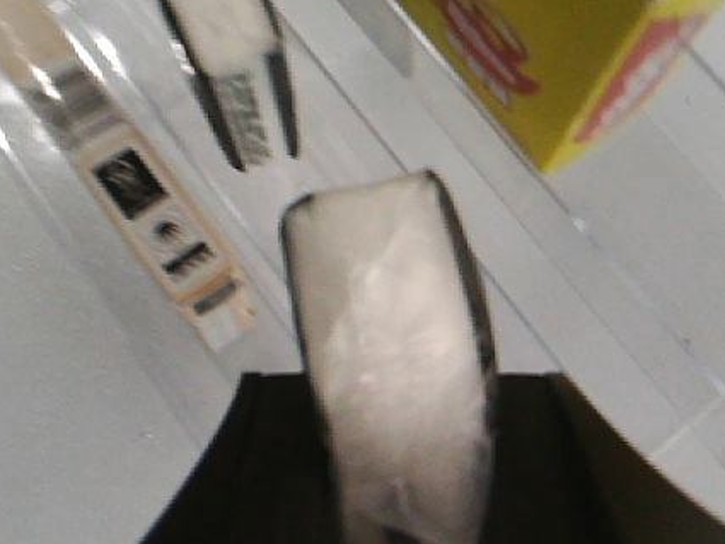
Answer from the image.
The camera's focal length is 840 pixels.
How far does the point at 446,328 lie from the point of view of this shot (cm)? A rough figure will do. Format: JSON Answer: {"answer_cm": 10}
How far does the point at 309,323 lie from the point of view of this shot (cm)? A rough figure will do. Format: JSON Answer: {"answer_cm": 10}
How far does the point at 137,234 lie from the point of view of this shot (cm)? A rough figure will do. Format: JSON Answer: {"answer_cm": 27}
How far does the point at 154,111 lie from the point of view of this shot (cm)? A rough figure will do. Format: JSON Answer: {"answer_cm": 37}
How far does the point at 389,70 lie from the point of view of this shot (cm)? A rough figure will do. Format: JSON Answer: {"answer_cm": 39}
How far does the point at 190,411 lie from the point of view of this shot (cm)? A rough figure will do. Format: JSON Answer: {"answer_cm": 34}
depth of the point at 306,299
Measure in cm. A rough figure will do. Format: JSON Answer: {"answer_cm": 10}
